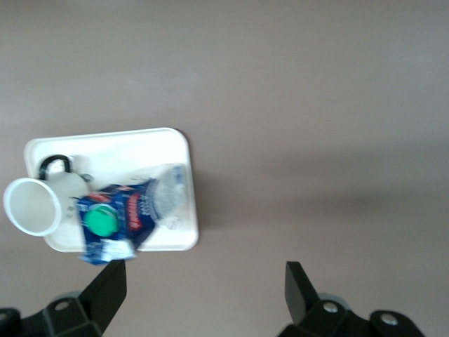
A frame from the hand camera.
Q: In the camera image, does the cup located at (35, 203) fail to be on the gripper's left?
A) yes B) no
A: B) no
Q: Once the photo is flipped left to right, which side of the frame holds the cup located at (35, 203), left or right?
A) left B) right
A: B) right
